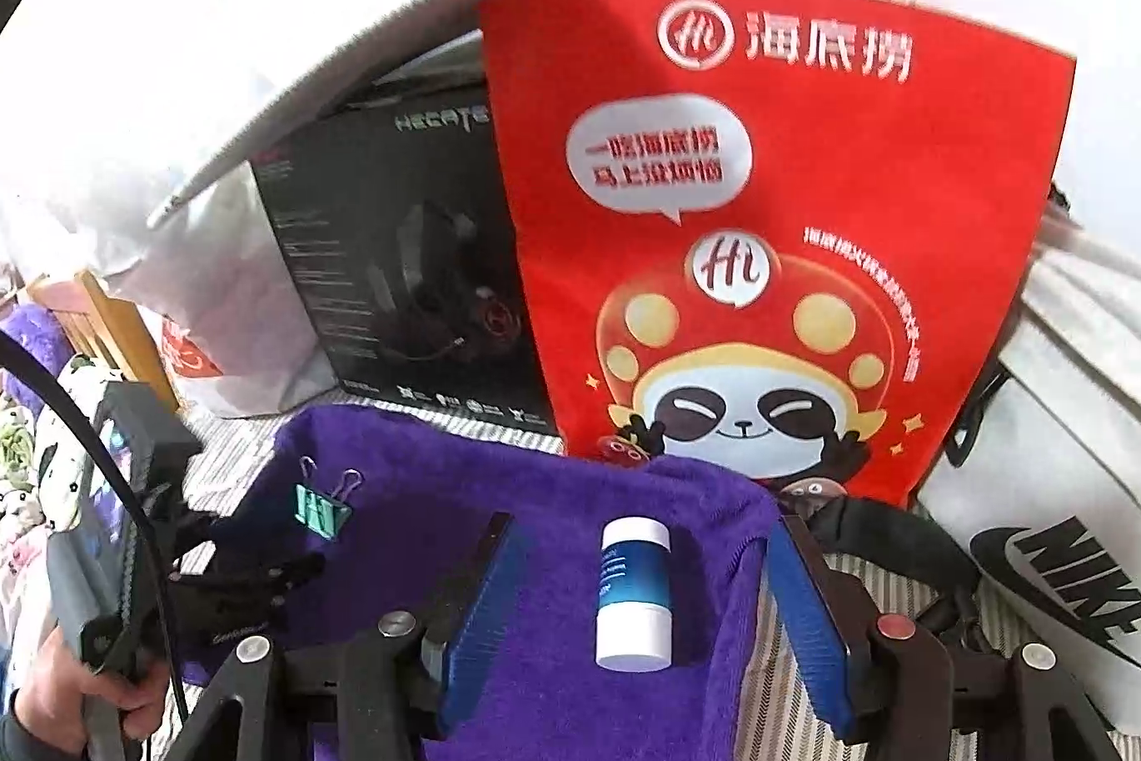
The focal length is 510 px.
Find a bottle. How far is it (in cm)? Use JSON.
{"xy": [634, 595], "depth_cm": 22.9}
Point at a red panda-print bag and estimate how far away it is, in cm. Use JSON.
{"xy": [769, 261], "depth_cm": 20.4}
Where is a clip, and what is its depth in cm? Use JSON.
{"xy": [321, 509], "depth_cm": 28.3}
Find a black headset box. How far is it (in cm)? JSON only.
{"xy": [403, 277], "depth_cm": 28.2}
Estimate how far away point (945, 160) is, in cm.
15.3
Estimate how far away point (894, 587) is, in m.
0.26
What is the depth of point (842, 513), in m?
0.27
